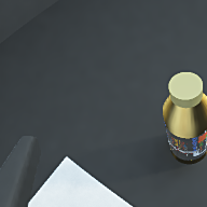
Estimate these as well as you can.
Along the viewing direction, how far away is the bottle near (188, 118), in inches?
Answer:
Somewhere near 8.5in.
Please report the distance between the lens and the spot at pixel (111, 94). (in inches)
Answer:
The spot at pixel (111, 94) sits about 15.6in away.
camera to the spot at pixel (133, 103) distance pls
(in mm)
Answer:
The depth is 374mm.
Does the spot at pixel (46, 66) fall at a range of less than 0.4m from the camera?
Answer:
no
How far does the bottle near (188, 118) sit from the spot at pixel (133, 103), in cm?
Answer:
Around 16.2cm.
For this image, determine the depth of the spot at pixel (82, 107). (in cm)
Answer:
40.0cm or so.
